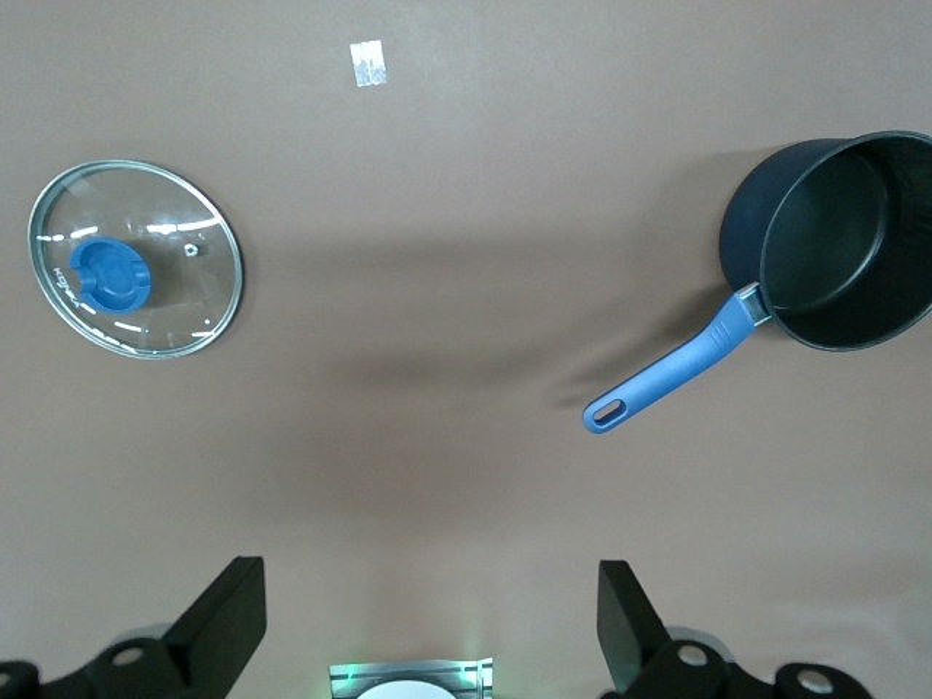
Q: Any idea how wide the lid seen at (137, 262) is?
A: 171mm
